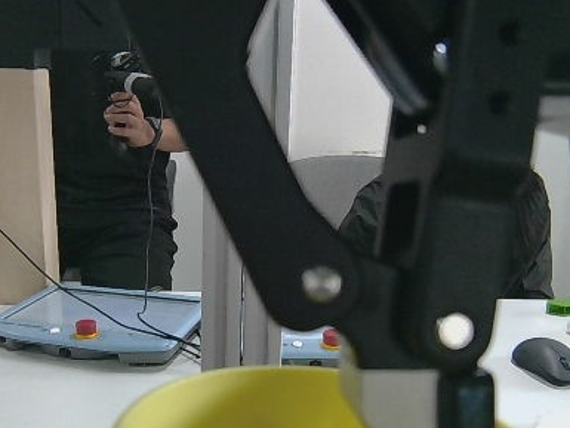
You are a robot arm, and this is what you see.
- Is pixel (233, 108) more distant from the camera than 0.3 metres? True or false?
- false
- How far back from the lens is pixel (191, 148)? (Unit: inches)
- 4.3 inches.
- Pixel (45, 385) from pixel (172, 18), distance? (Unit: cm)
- Roughly 86.2 centimetres.
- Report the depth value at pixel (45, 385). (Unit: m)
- 0.875 metres from the camera.
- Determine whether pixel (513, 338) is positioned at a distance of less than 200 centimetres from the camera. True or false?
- true
